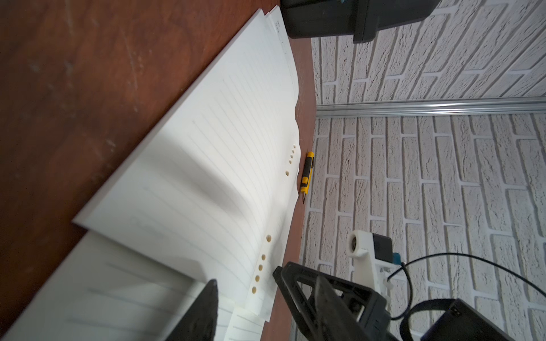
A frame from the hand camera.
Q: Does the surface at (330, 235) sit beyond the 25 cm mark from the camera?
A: yes
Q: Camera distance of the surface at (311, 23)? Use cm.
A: about 24 cm
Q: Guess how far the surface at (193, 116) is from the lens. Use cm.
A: about 10 cm
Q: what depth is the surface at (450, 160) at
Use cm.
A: about 58 cm
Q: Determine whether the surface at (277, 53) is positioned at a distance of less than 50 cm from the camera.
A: yes
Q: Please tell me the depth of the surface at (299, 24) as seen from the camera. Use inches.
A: about 10 in
